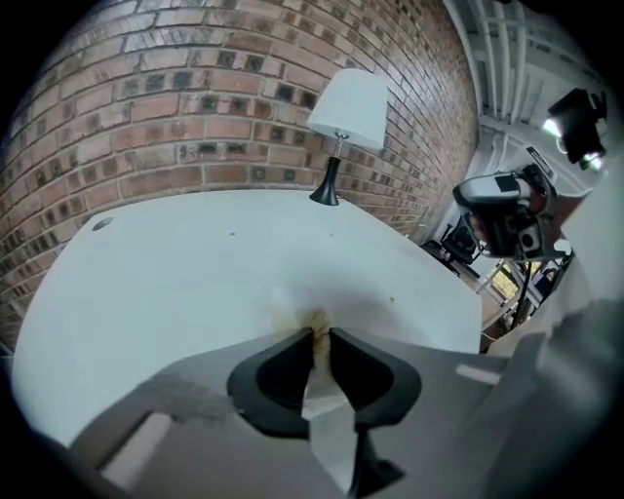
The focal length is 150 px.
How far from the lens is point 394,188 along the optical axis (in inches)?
32.11

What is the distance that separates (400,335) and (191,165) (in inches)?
21.03

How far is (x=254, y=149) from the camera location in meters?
0.340

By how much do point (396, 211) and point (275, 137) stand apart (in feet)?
3.201

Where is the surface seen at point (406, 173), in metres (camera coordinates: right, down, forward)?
(0.572, -0.518, 0.789)

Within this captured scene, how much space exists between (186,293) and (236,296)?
54 mm

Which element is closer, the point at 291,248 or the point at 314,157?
the point at 291,248

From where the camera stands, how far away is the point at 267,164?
386 mm

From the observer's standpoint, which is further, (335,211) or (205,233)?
(335,211)

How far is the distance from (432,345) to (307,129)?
0.578 meters

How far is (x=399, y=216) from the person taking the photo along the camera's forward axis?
108.2cm

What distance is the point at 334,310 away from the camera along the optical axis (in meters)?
0.149

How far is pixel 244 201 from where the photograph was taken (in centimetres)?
32.0

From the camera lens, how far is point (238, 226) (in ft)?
0.757

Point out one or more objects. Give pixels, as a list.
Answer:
- table (175, 284)
- tissue (321, 346)

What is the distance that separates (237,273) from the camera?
15.6cm

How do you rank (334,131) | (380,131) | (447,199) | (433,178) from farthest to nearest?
(447,199), (433,178), (334,131), (380,131)

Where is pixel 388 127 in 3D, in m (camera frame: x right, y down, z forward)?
(0.326, -0.580, 0.504)
